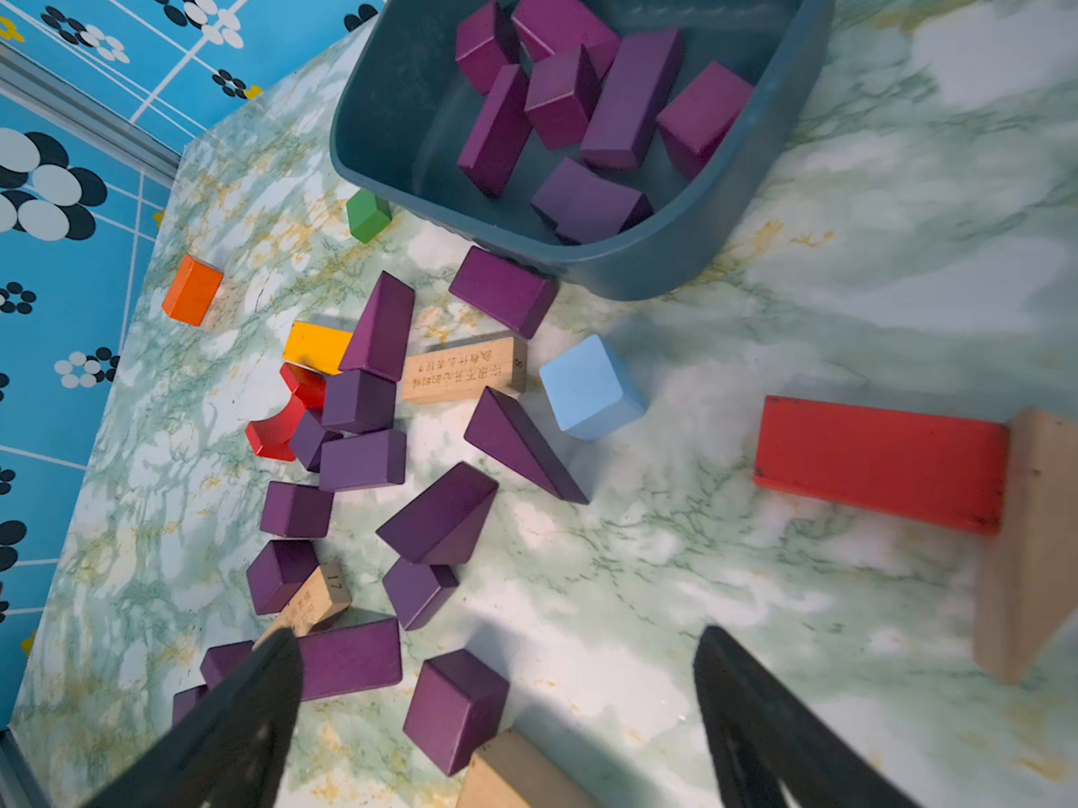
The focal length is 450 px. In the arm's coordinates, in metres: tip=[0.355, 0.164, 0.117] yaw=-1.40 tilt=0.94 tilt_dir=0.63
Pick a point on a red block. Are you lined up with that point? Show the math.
Red block: pixel (902, 464)
Spot straight below the gripper: (627, 614)
Error right in the picture ~ 0.092 m
Error up in the picture ~ 0.045 m
Picture right, in the arm's axes = (cos(yaw), sin(yaw)) = (cos(-1.40), sin(-1.40)) = (0.170, -0.985)
Picture up, in the arm's axes = (-sin(yaw), cos(yaw)) = (0.985, 0.170)
Move = error right * picture right + error up * picture up = 0.092 * (0.170, -0.985) + 0.045 * (0.985, 0.170) = (0.060, -0.083) m
Target = tip + move = (0.355, 0.164) + (0.060, -0.083) = (0.415, 0.081) m
Distance to move = sqrt(0.060**2 + (-0.083)**2) = 0.102 m
Lined up (within 0.02 m)? 0.102 >= 0.02, so no
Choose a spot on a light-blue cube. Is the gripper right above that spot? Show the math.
Light-blue cube: pixel (597, 402)
Spot straight below the gripper: (627, 614)
Error right in the picture ~ 0.005 m (measured in the arm's xy plane; from this camera angle, the point appears left of the landing spot)
Error up in the picture ~ 0.074 m
Picture right, in the arm's axes = (cos(yaw), sin(yaw)) = (cos(-1.40), sin(-1.40)) = (0.170, -0.985)
Picture up, in the arm's axes = (-sin(yaw), cos(yaw)) = (0.985, 0.170)
Move = error right * picture right + error up * picture up = 0.005 * (0.170, -0.985) + 0.074 * (0.985, 0.170) = (0.074, 0.008) m
Target = tip + move = (0.355, 0.164) + (0.074, 0.008) = (0.429, 0.172) m
Distance to move = sqrt(0.074**2 + 0.008**2) = 0.074 m
Lined up (within 0.02 m)? 0.074 >= 0.02, so no
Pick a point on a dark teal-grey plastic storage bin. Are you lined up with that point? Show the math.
Dark teal-grey plastic storage bin: pixel (408, 105)
Spot straight below the gripper: (627, 614)
Error right in the picture ~ -0.107 m
Error up in the picture ~ 0.288 m
Picture right, in the arm's axes = (cos(yaw), sin(yaw)) = (cos(-1.40), sin(-1.40)) = (0.170, -0.985)
Picture up, in the arm's axes = (-sin(yaw), cos(yaw)) = (0.985, 0.170)
Move = error right * picture right + error up * picture up = -0.107 * (0.170, -0.985) + 0.288 * (0.985, 0.170) = (0.265, 0.154) m
Target = tip + move = (0.355, 0.164) + (0.265, 0.154) = (0.620, 0.318) m
Distance to move = sqrt(0.265**2 + 0.154**2) = 0.306 m
Lined up (within 0.02 m)? 0.306 >= 0.02, so no
